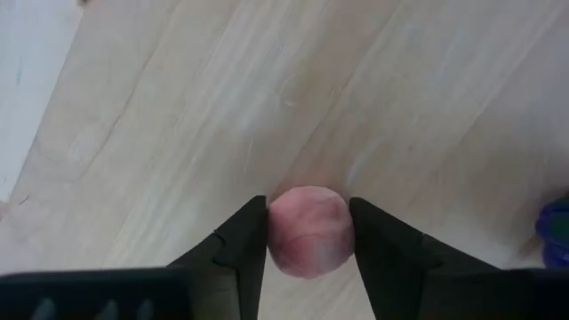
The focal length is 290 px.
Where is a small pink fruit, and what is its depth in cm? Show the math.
Location: (308, 232)
Opposite edges: (311, 186), (311, 278)
Size in the image = 278 - 186 = 92 px
Physical size: about 3.1 cm
Depth = focal length * physical size / size in the image = 290 * 3.1 / 92 = 9.8 cm
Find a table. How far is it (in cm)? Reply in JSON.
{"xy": [178, 116], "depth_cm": 10.8}
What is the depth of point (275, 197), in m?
0.113
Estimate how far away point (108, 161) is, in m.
0.113
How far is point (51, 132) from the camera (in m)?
0.112
